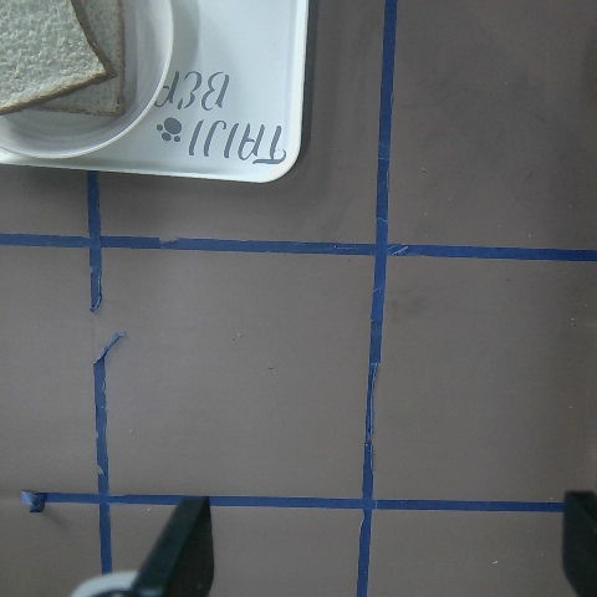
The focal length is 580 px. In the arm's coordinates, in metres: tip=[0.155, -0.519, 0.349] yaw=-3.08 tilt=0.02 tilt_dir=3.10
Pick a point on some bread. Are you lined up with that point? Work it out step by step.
Bread: pixel (24, 52)
Spot straight below the gripper: (346, 319)
Error right in the picture ≈ -0.237 m
Error up in the picture ≈ 0.216 m
Picture right, in the arm's axes = (cos(yaw), sin(yaw)) = (cos(-3.08), sin(-3.08)) = (-0.998, -0.062)
Picture up, in the arm's axes = (-sin(yaw), cos(yaw)) = (0.062, -0.998)
Move = error right × picture right + error up × picture up = -0.237 × (-0.998, -0.062) + 0.216 × (0.062, -0.998) = (0.250, -0.201) m
Goal = tip + move = (0.155, -0.519) + (0.250, -0.201) = (0.405, -0.720) m
Distance to move = √(0.250² + (-0.201)²) = 0.321 m
Lined up (within 0.02 m)? 0.321 ≥ 0.02, so no
